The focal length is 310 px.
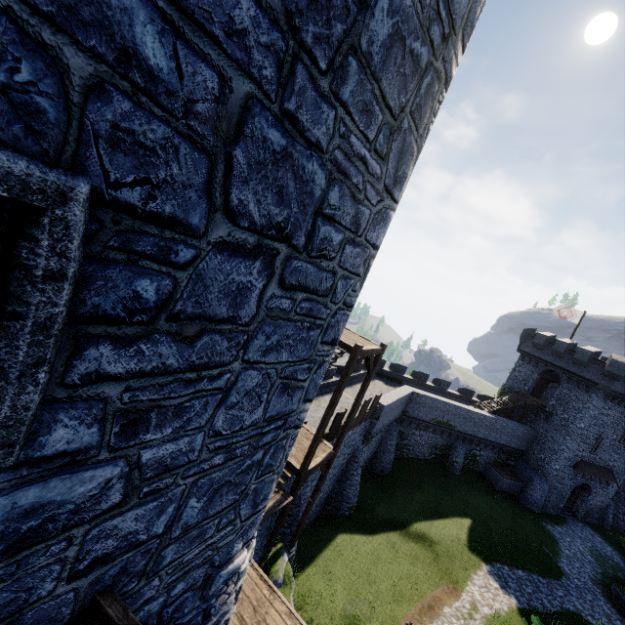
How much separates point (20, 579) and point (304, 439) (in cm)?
1438

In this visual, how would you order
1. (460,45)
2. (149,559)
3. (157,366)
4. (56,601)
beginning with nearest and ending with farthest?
(157,366)
(56,601)
(149,559)
(460,45)

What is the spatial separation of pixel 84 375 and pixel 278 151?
1966 mm

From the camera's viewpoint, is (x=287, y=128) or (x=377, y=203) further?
(x=377, y=203)

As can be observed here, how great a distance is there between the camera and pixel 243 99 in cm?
193

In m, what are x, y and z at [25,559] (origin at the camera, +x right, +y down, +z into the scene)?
(-1.90, 1.63, 2.07)

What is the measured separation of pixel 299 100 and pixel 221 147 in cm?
76

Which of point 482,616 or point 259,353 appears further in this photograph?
point 482,616

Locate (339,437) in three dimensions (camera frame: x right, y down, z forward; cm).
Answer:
(133, 622, 1549)

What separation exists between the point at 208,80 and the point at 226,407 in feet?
8.59

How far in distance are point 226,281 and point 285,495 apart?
496 inches

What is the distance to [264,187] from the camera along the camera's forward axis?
2.34 meters

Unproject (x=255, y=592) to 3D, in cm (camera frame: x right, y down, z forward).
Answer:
(-158, 774, 864)

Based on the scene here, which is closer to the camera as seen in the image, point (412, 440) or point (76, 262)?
point (76, 262)

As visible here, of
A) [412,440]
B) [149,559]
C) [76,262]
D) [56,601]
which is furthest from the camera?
[412,440]

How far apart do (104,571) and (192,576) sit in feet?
5.80

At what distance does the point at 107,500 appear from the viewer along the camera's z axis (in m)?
2.40

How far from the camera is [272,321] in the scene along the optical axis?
310cm

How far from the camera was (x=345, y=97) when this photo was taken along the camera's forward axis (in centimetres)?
260

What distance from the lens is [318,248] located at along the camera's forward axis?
3197 millimetres

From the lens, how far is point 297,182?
258 cm

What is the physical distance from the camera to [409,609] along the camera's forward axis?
16.9 meters

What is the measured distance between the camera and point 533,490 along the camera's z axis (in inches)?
1261
